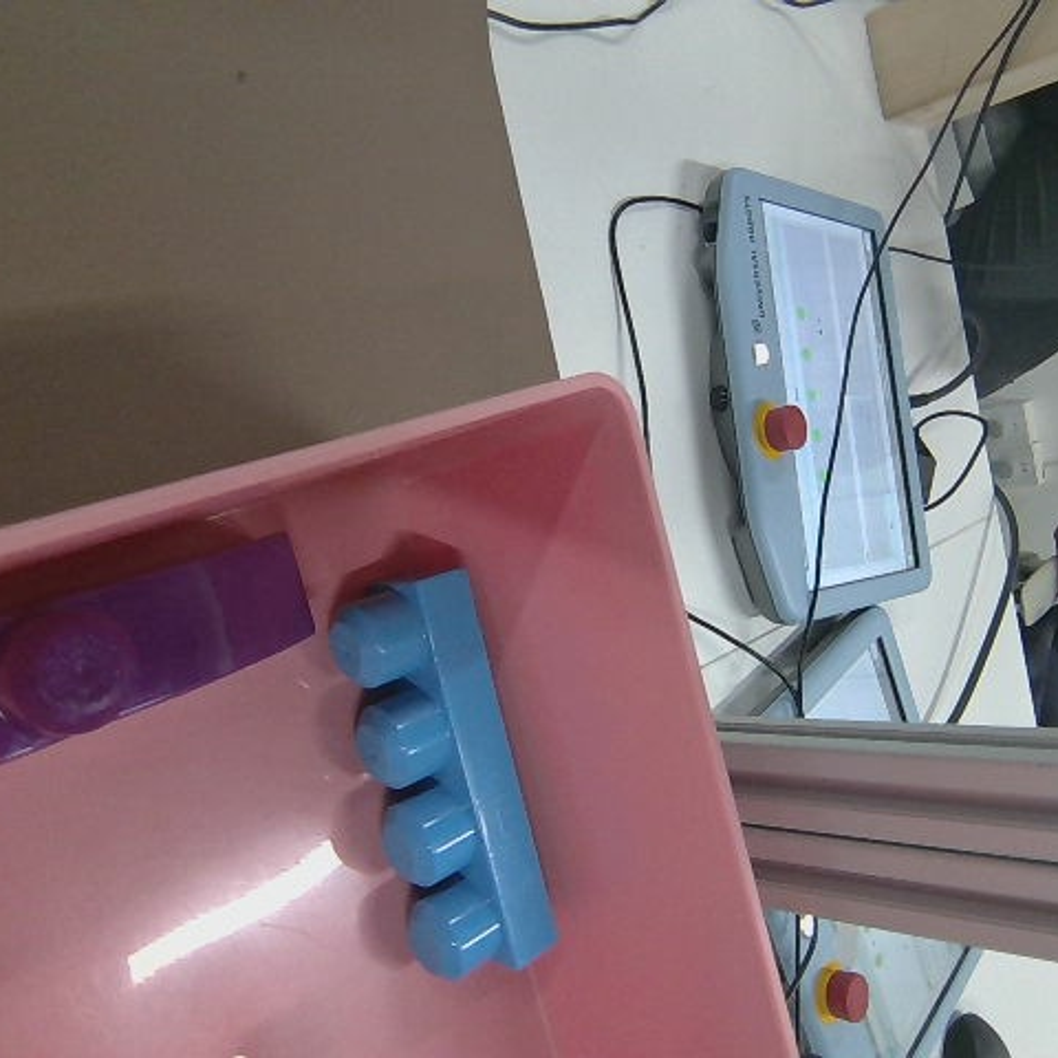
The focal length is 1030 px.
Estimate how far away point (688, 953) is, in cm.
31.8
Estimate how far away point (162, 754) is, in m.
0.279
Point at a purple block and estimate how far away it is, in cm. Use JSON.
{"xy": [18, 682], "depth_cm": 20.6}
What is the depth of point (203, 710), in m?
0.288
